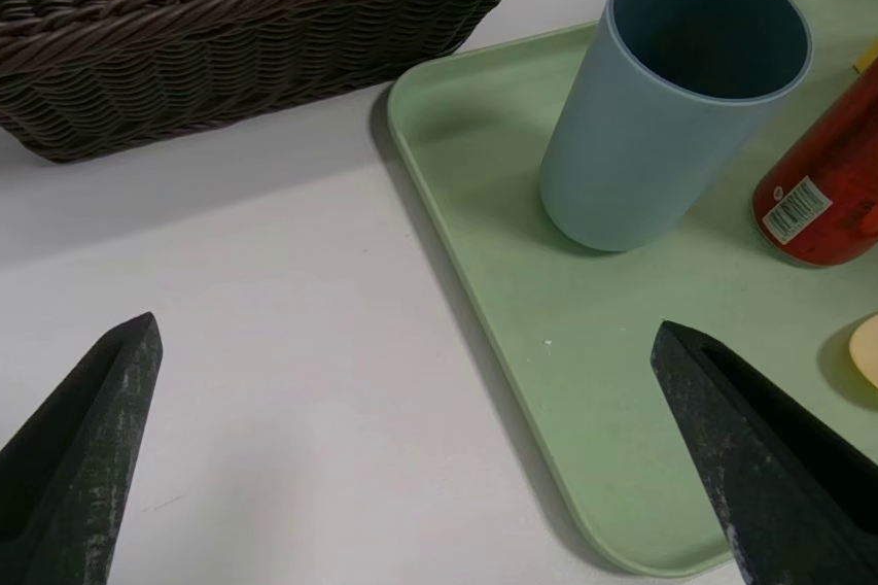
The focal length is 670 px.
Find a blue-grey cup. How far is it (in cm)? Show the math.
Pixel: (699, 53)
Opposite edges: (592, 41), (727, 160)
Apparent size = √((727 − 592)² + (160 − 41)²) = 180 px
Real size ≈ 6.6 cm
Depth = focal length × real size / apparent size = 670 × 6.6 / 180 = 24.6 cm
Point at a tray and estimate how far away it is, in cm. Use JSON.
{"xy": [571, 302], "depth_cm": 29.9}
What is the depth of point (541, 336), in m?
0.291
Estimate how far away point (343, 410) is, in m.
0.278
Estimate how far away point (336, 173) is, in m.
0.327
